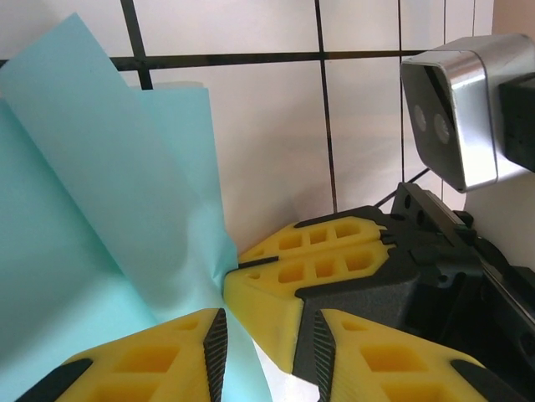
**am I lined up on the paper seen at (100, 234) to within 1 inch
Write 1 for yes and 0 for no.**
0

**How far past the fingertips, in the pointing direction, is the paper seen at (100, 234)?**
Something like 0.5 inches.

